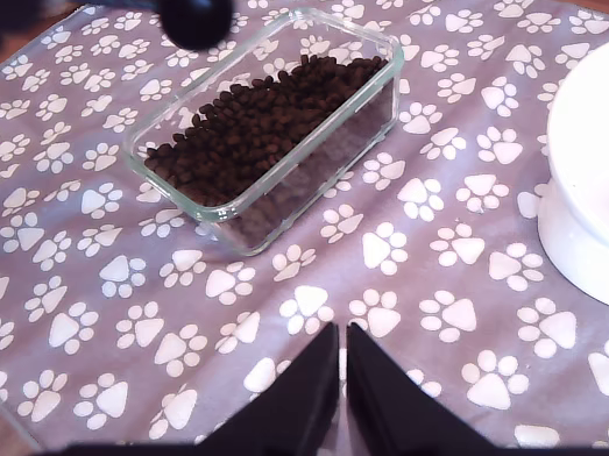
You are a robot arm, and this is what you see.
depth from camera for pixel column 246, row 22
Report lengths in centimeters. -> Approx. 53.5 centimeters.
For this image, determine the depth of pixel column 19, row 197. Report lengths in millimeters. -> Approx. 454 millimeters.
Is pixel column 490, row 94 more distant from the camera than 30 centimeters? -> Yes.
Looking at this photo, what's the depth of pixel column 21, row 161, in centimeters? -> Approx. 48.3 centimeters.
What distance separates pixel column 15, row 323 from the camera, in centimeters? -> Approx. 37.4 centimeters.
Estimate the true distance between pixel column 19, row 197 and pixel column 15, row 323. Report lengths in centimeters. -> Approx. 12.8 centimeters.
